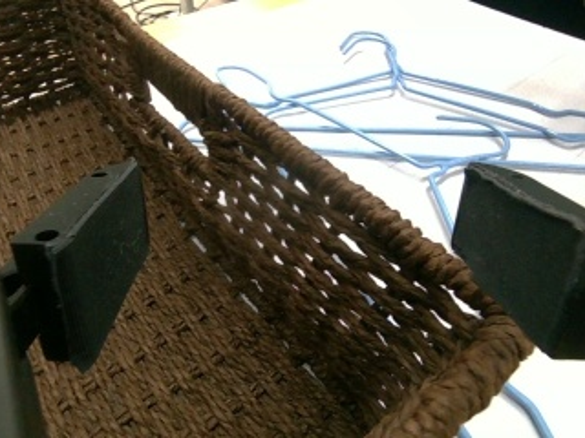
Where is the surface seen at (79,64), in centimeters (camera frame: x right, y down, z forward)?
(-18.2, -13.2, 32.9)

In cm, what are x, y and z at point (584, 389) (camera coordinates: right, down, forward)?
(15.1, 8.8, 21.0)

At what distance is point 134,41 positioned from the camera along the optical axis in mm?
212

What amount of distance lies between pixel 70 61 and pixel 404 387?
1.185ft

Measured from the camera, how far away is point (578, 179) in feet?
1.065

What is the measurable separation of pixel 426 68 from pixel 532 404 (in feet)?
1.151

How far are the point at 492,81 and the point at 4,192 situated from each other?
46.1 centimetres

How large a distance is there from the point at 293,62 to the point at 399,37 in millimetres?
152

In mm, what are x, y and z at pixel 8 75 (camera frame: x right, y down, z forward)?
(-232, -117, 312)

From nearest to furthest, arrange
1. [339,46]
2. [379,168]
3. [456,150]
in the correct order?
[379,168] < [456,150] < [339,46]

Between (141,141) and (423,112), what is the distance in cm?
25.9

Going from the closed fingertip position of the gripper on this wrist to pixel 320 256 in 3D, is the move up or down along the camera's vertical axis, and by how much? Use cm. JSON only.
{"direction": "down", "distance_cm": 1.9}

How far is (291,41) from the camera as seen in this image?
1.512 feet

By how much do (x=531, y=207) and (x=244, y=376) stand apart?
0.160 metres

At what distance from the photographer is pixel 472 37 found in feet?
1.634

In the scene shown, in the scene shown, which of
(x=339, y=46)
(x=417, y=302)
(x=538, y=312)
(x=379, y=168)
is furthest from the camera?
(x=339, y=46)

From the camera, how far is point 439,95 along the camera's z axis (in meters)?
0.400

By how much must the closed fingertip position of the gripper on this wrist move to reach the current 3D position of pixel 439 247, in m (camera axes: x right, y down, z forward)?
(0.041, 0.012, 0.004)

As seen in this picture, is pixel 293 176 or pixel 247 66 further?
pixel 247 66

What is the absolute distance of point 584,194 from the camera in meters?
0.314

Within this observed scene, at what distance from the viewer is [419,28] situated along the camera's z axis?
50.7cm

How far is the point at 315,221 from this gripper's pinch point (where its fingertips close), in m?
0.041

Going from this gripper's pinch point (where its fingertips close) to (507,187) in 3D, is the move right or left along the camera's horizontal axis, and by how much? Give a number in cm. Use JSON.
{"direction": "right", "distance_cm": 4.5}

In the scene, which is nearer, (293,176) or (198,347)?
(293,176)

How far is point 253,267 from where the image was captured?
0.197 metres

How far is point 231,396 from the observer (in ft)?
0.622
